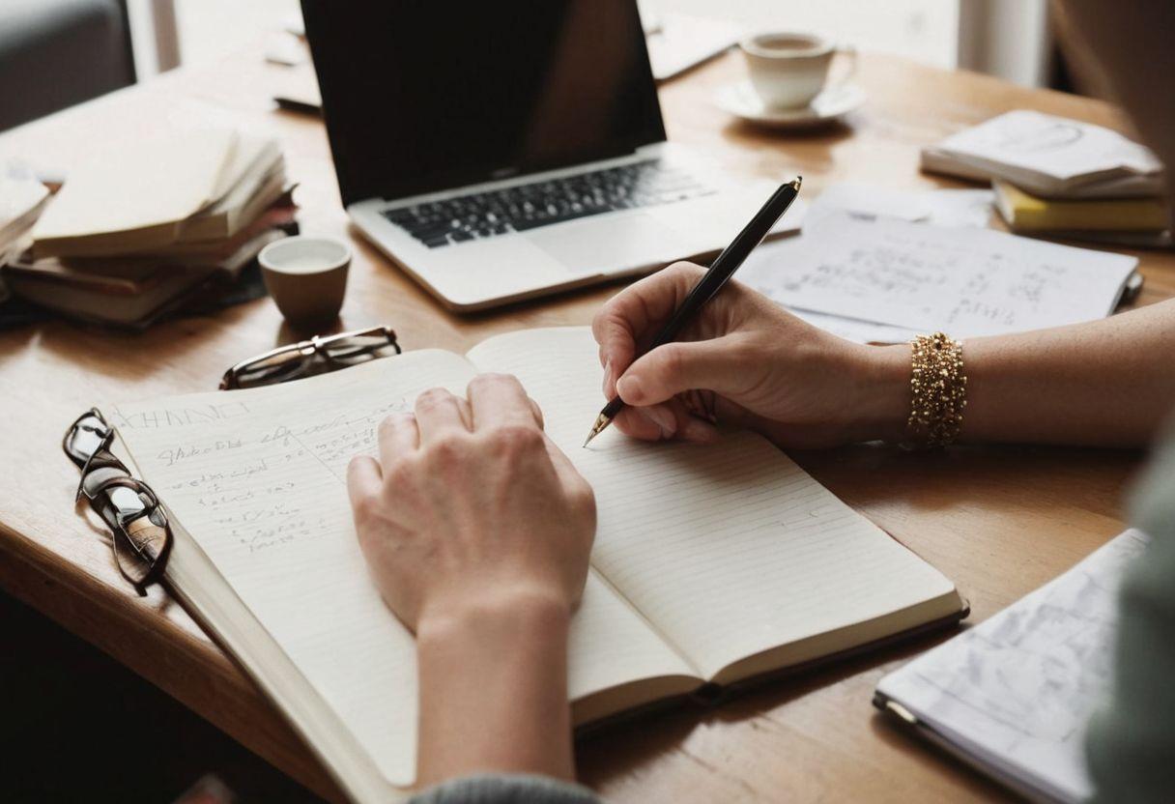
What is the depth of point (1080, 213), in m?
1.229
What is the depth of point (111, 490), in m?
0.766
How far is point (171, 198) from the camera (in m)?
1.109
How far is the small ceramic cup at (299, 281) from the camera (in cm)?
106.0
